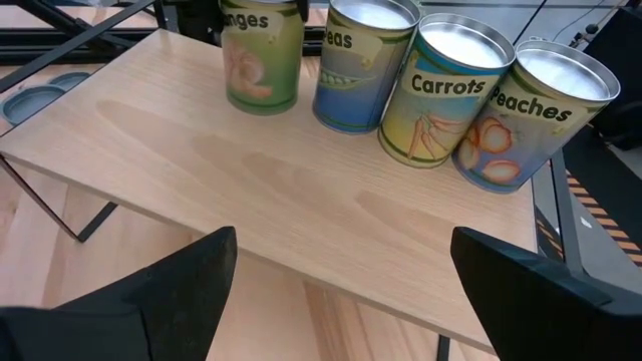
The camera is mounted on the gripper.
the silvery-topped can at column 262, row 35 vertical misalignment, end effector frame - Up: 0.07 metres.
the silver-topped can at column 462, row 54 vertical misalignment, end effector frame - Up: 0.06 metres.
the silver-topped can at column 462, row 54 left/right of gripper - Right.
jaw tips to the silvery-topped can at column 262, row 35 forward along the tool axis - 0.16 metres.
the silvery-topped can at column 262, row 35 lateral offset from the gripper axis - Left: 0.05 metres.
